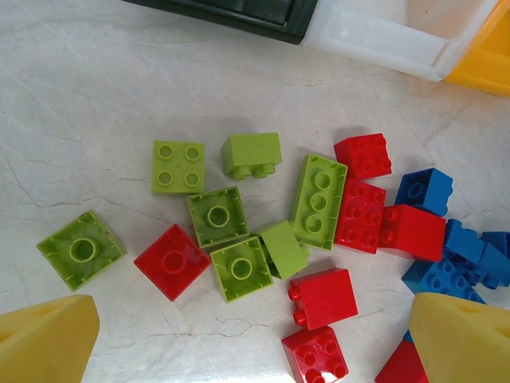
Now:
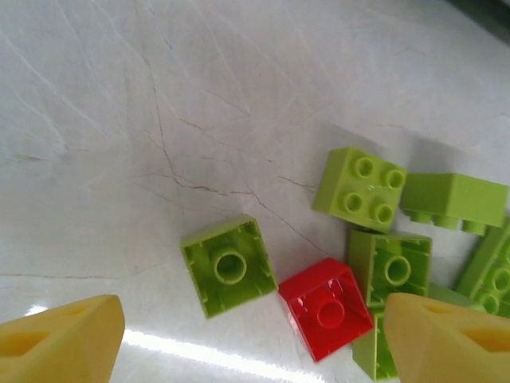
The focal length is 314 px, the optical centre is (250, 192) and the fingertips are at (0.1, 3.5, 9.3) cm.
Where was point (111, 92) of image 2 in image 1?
out of view
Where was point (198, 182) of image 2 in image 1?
[54, 200]
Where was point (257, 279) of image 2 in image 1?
[106, 252]
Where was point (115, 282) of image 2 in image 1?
[6, 294]
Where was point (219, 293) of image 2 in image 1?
[80, 272]
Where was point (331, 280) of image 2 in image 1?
[164, 237]
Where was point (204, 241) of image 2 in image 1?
[53, 236]
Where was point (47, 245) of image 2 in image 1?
out of view
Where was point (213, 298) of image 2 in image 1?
[75, 275]
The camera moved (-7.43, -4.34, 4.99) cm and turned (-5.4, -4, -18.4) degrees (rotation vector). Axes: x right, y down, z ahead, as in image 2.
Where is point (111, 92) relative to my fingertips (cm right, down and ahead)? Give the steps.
In image 1: out of view, so can't triangulate
Estimated depth ≈ 13.3 cm
Right of the camera = (x - centre x) * depth / focal length = (111 - 250) * 13.3 / 314 = -5.9 cm
Down from the camera = (y - centre y) * depth / focal length = (92 - 192) * 13.3 / 314 = -4.2 cm
Offset = (right, down, depth) - fingertips = (-5.9, -4.2, 13.3) - (0.1, 3.5, 9.3) = (-6.0, -7.7, 4.0) cm
Between the fingers? no
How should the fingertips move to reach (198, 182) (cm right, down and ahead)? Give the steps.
In image 1: (54, 200)
Lens distortion: small
With the camera's turn undone = (54, 200) rotated by (5.4, 4, 18.4) degrees = (93, 114)
Shift in x = 93 - 198 = -105 px
Pixels from centre = 93 - 250 = -157 px
Depth = (focal length * move right - pixels from centre * move ahead) / shift = (314 * (-7.43) - (-157) * 4.99) / (-105) = (-2333.02 - (-783.43)) / (-105) = -1549.59 / (-105) = 14.8 cm
Right of the camera = (x - centre x) * depth / focal length = (198 - 250) * 14.8 / 314 = -2.5 cm
Down from the camera = (y - centre y) * depth / focal length = (182 - 192) * 14.8 / 314 = -0.5 cm
Offset = (right, down, depth) - fingertips = (-2.5, -0.5, 14.8) - (0.1, 3.5, 9.3) = (-2.6, -4.0, 5.5) cm
Between the fingers? no
